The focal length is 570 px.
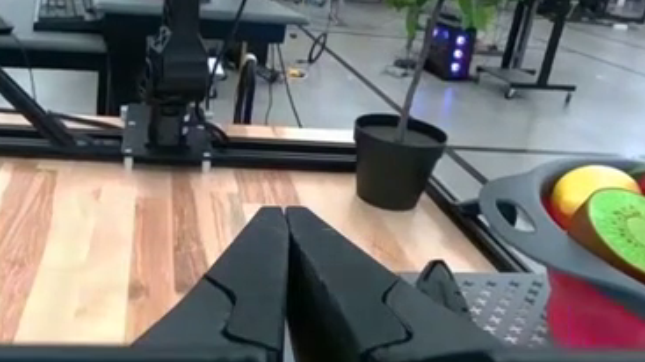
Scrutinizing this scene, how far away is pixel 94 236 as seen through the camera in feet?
1.935

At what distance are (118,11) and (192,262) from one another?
695mm

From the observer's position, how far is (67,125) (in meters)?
0.798

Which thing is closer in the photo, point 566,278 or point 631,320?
point 631,320

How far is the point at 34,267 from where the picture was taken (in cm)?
52.1

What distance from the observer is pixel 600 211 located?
0.279 m

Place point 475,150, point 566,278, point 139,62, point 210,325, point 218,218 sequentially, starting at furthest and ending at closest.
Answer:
point 475,150 > point 139,62 > point 218,218 > point 566,278 > point 210,325

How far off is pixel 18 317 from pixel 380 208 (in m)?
0.466

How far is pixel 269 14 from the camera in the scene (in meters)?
1.249

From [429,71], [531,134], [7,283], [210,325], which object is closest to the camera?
[210,325]

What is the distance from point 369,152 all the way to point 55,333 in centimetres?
43.7

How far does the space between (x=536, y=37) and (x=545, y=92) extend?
805 mm

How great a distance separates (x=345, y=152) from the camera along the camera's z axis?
0.900 metres

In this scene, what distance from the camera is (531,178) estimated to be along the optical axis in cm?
33.6

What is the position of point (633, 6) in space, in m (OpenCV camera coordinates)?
(2.931, -1.687, 5.837)

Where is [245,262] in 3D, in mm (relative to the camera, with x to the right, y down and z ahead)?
(-11, 11, 80)

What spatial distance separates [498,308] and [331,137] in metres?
0.603

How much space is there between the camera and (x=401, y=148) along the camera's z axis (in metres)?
0.726

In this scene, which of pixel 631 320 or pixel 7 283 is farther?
pixel 7 283

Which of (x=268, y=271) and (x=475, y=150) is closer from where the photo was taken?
(x=268, y=271)

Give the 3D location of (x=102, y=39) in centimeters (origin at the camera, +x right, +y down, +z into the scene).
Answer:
(-45.2, -29.1, 110.5)

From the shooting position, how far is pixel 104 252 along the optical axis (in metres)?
0.567

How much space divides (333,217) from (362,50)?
16.686ft
